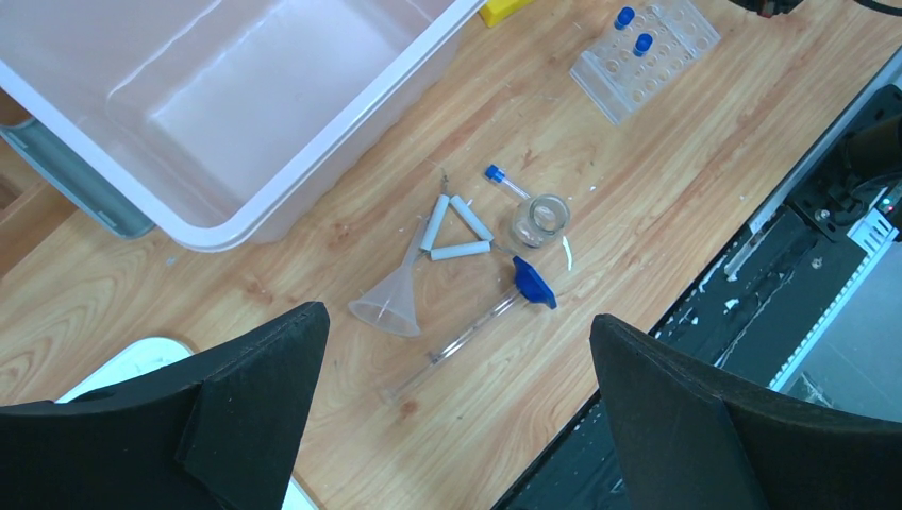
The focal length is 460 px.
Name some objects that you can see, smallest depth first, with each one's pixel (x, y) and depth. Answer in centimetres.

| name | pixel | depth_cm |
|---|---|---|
| clear plastic funnel | [389, 306] | 36.6 |
| small glass jar | [539, 220] | 37.6 |
| white plastic bin | [223, 122] | 42.0 |

